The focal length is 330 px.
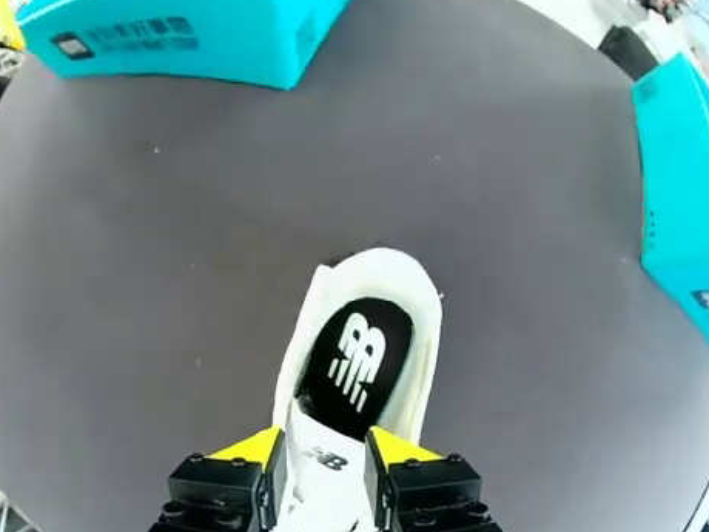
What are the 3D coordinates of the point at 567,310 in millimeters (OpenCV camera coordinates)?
(202, 34, 256)

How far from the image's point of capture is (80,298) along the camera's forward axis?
22.7 cm

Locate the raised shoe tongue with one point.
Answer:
(322, 472)

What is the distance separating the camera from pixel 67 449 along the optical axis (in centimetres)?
20.3

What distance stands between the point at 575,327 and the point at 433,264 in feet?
0.524

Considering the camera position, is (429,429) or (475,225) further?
(475,225)

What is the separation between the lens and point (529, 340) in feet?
0.819

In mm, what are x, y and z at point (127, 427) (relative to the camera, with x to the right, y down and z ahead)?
(-208, 143, 216)

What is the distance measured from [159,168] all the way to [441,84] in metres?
0.272

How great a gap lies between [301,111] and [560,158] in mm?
256

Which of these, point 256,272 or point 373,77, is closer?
point 256,272

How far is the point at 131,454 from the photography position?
0.212 metres

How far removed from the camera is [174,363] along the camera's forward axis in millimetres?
228

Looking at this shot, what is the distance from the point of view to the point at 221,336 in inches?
9.19

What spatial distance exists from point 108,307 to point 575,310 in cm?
43.3

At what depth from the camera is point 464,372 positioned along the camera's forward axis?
0.796ft

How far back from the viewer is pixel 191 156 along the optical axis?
0.249 metres
